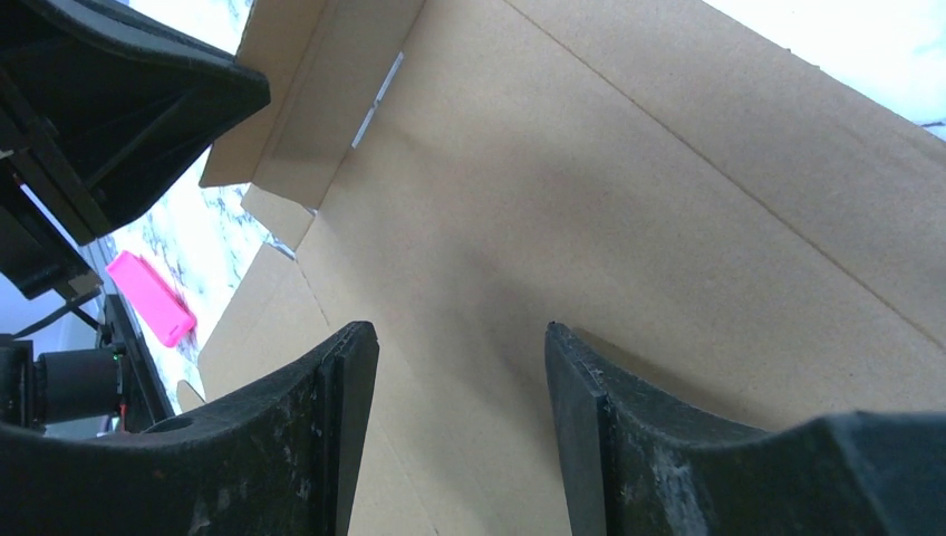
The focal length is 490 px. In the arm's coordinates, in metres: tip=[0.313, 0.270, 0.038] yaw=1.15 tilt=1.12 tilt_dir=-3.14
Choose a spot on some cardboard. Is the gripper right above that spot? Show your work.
Cardboard: pixel (547, 195)
Where the gripper would land: (508, 329)
Offset right in the picture ≈ 0.018 m
Offset up in the picture ≈ 0.043 m
Picture right, in the arm's axes = (cos(yaw), sin(yaw)) = (cos(1.15), sin(1.15)) = (0.408, 0.913)
Picture up, in the arm's axes = (-sin(yaw), cos(yaw)) = (-0.913, 0.408)
Move = offset right × picture right + offset up × picture up = 0.018 × (0.408, 0.913) + 0.043 × (-0.913, 0.408) = (-0.032, 0.034) m
Target = tip + move = (0.313, 0.270) + (-0.032, 0.034) = (0.281, 0.304) m
Distance to move = √((-0.032)² + 0.034²) = 0.047 m
Lined up (within 0.02 m)? 0.047 ≥ 0.02, so no
